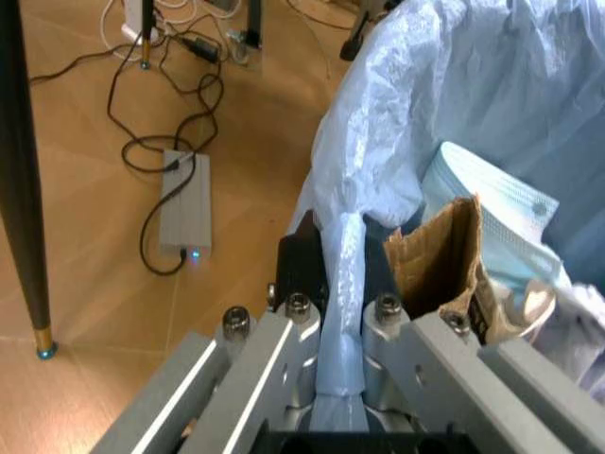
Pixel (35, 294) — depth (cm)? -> 49.0 centimeters
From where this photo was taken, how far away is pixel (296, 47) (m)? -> 1.441 meters
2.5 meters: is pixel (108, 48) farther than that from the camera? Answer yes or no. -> no
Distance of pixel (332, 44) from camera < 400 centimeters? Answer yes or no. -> yes
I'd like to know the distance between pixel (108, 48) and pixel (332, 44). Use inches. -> 40.2 inches
